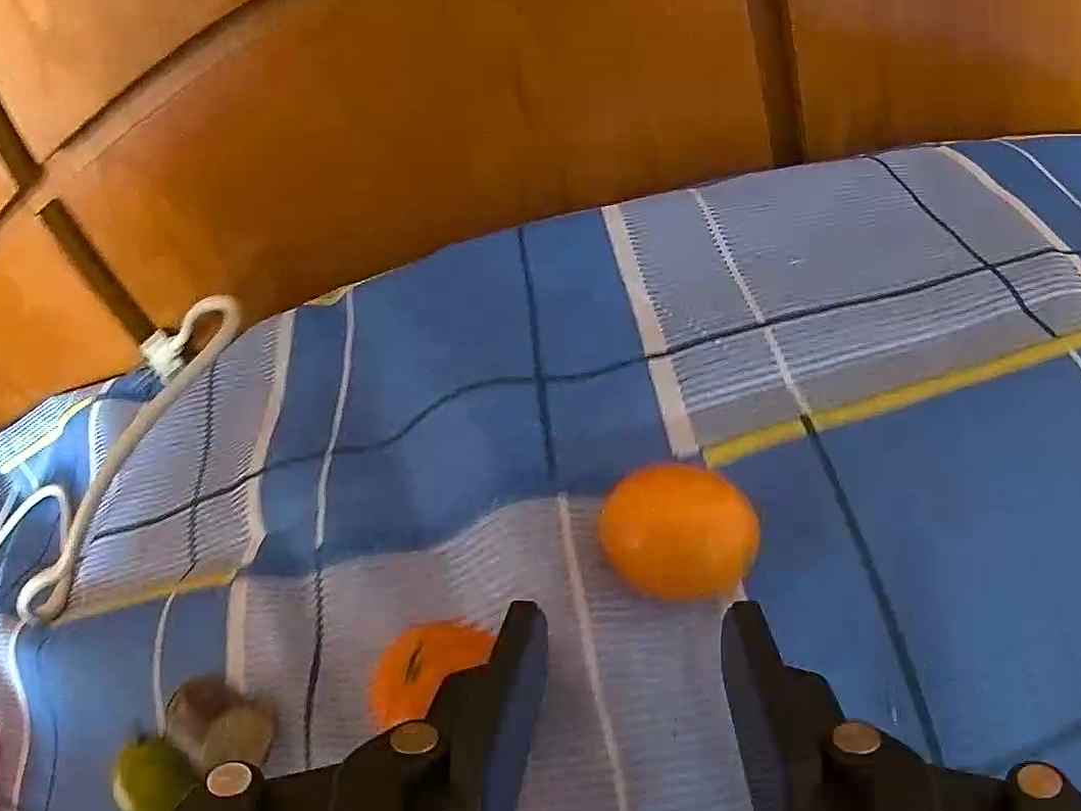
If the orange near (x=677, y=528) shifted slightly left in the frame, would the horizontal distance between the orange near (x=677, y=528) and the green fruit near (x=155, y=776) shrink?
yes
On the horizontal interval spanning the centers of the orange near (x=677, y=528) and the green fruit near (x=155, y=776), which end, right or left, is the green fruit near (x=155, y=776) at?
left
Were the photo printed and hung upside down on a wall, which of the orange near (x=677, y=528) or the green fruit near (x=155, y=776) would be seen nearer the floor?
the orange
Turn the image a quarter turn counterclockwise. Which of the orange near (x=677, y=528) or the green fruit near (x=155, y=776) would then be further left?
the orange
